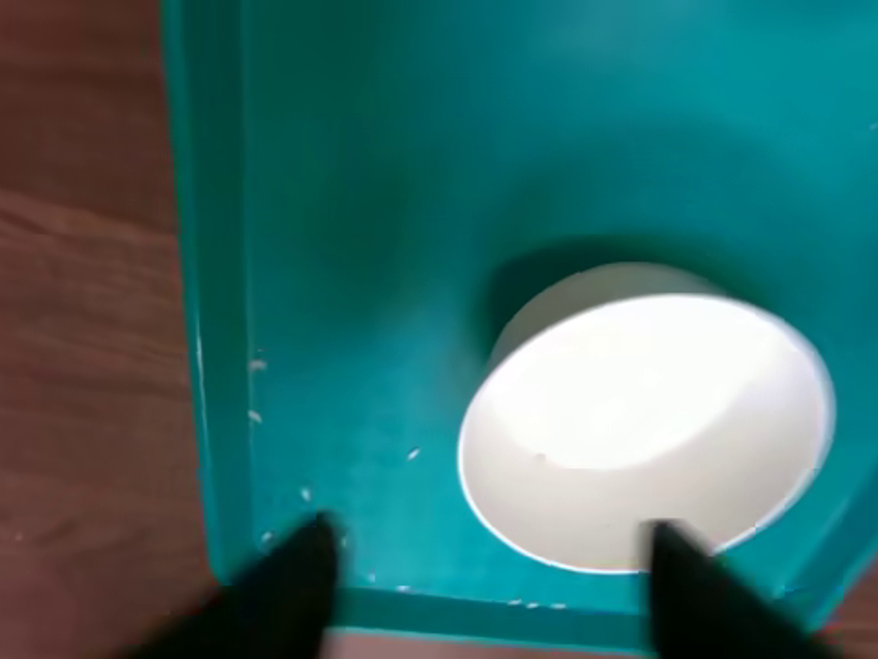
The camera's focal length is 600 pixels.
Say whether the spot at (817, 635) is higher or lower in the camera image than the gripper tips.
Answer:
lower
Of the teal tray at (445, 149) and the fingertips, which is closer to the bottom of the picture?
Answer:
the fingertips
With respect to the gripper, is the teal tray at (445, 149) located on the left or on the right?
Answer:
left
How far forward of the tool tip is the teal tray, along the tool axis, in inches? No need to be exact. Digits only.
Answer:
5
